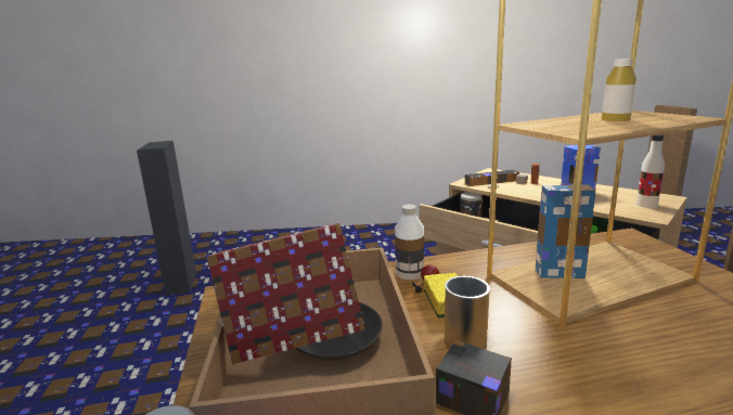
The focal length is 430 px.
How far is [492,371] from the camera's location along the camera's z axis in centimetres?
57.8

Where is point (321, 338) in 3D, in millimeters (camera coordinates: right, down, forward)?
(-67, 196, 646)

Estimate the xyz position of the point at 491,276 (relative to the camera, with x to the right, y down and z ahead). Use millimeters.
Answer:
(271, 150, 933)

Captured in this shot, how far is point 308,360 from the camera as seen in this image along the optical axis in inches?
27.47

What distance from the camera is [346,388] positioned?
53.6 cm

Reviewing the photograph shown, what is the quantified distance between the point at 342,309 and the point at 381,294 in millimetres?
244

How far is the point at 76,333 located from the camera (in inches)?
83.85

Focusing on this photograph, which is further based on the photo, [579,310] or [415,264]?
[415,264]

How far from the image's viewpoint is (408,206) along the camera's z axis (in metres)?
0.92

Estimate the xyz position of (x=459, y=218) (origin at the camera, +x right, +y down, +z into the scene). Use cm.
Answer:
(31.5, 3.7, 145.7)

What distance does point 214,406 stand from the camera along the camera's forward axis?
0.52 meters

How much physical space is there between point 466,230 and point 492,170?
0.61 meters

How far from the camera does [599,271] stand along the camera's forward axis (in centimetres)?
92.2

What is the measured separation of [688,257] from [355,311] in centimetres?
82.2

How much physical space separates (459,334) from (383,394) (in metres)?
0.19

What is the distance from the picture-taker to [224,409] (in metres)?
0.52

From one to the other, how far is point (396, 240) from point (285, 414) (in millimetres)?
465

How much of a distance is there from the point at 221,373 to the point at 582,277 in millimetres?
717

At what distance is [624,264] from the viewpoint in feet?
3.10
